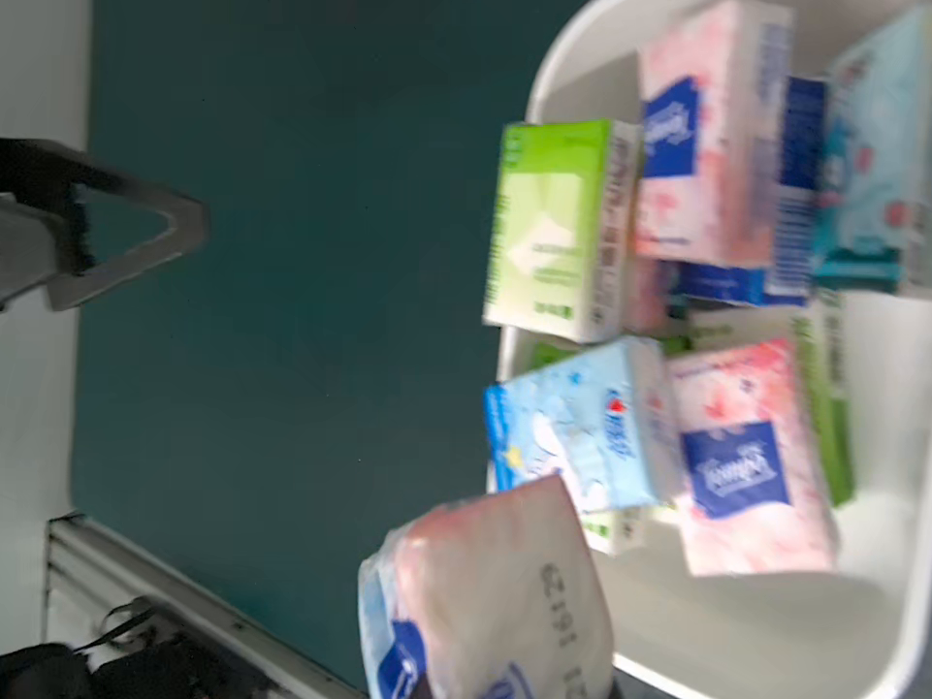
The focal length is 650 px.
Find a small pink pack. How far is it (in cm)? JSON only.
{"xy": [717, 69], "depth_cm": 20.3}
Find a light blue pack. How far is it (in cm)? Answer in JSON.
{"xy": [581, 420], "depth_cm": 23.6}
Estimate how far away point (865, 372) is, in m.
0.261
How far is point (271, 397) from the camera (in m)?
0.489
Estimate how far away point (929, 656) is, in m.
0.249
